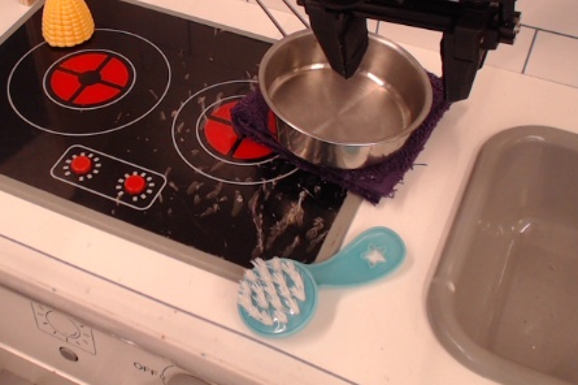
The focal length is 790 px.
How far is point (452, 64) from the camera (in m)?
0.344
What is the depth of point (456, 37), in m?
0.330
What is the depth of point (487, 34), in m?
0.333
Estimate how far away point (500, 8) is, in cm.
32.1
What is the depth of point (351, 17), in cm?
37.5
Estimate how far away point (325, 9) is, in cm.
35.8
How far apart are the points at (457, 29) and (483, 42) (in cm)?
1.5
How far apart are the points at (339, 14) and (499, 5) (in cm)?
7.1
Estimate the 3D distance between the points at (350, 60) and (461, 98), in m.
0.058
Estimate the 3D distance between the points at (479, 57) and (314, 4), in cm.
7.6
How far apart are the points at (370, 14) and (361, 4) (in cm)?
0.7
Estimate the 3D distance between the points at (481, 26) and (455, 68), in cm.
2.6
